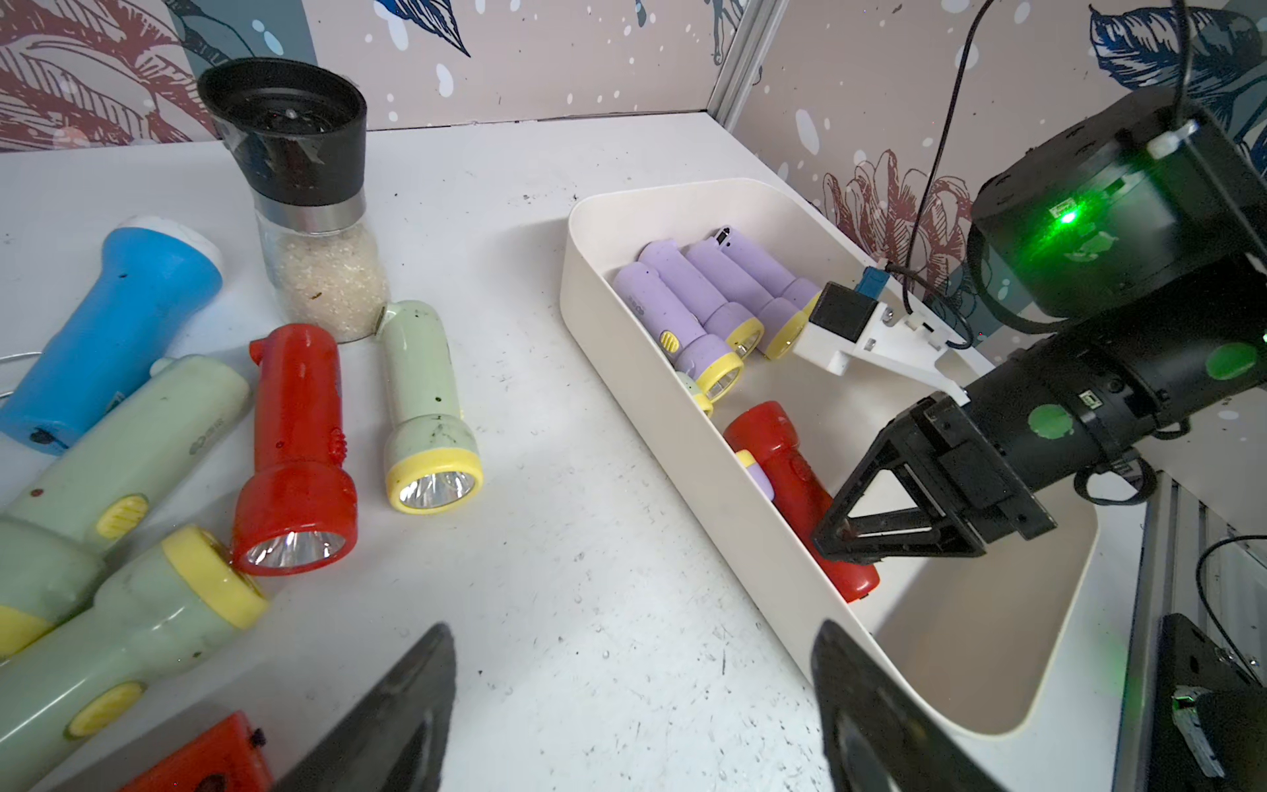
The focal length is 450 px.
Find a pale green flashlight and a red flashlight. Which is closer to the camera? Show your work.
Pale green flashlight: pixel (433, 466), depth: about 21.2 cm
Red flashlight: pixel (297, 501), depth: about 18.8 cm
Compare the depths: 18.8 < 21.2
Closer to the camera: red flashlight
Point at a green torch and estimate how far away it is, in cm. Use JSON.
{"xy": [103, 485], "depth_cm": 17.7}
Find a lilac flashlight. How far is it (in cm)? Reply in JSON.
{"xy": [701, 356], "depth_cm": 31.4}
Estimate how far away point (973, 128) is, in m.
0.522
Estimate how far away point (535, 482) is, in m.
0.271
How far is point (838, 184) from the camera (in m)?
0.657
